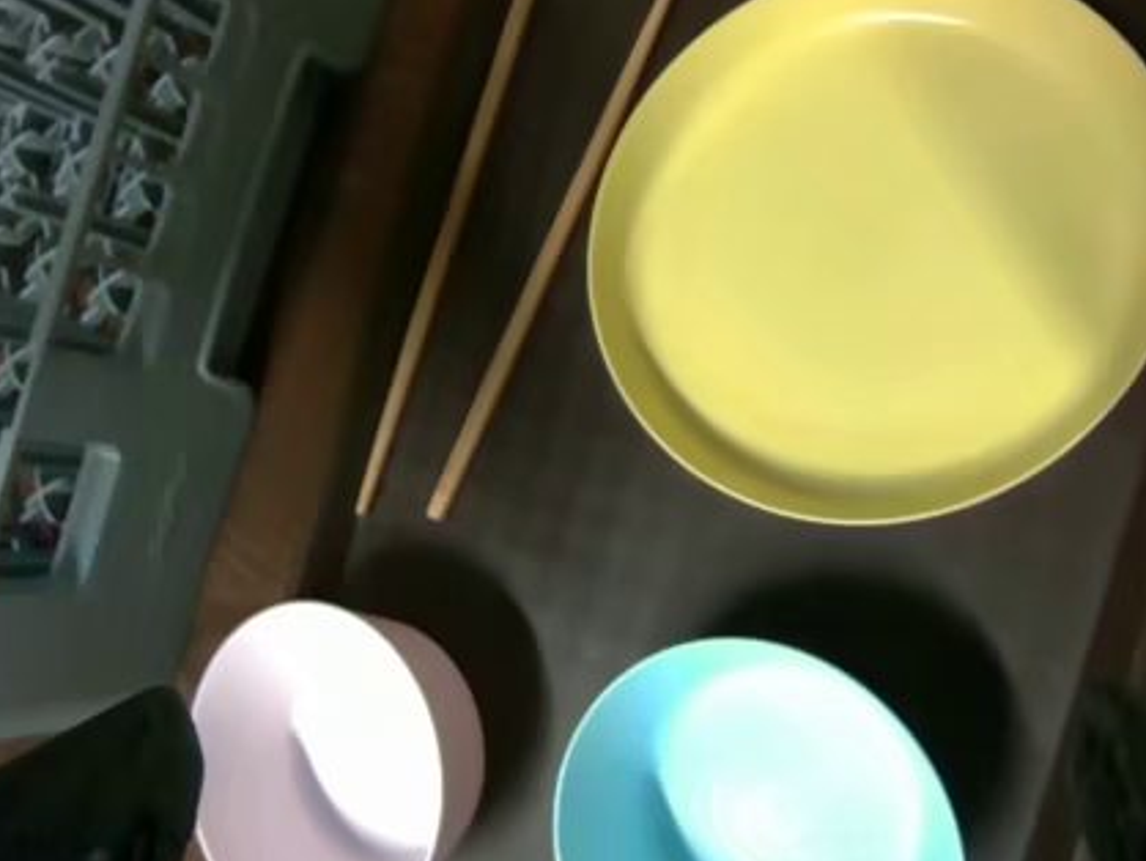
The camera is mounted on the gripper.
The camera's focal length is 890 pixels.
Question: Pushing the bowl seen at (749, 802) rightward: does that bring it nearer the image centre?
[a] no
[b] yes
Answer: a

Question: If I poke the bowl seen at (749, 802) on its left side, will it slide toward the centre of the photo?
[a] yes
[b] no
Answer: b

